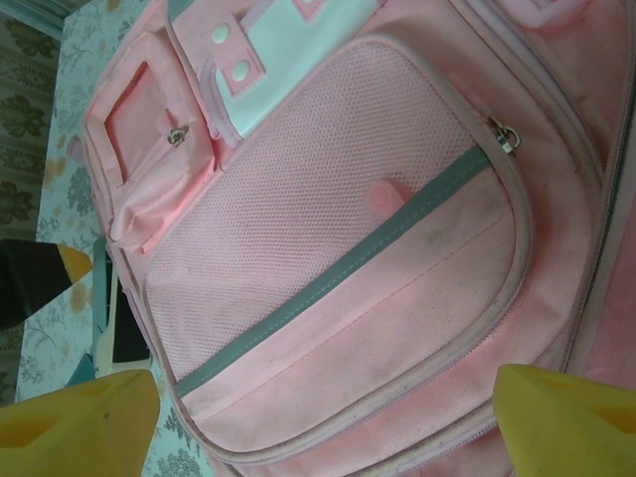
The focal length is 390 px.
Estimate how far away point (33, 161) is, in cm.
62.9
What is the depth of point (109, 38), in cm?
52.1
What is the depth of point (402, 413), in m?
0.163
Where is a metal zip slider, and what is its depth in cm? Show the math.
Location: (509, 138)
Edges: (495, 117), (515, 149)
Apparent size = √((515 − 495)² + (149 − 117)²) = 38 px
Real size ≈ 1.5 cm
Distance from the camera = focal length × real size / apparent size = 390 × 1.5 / 38 = 15.4 cm
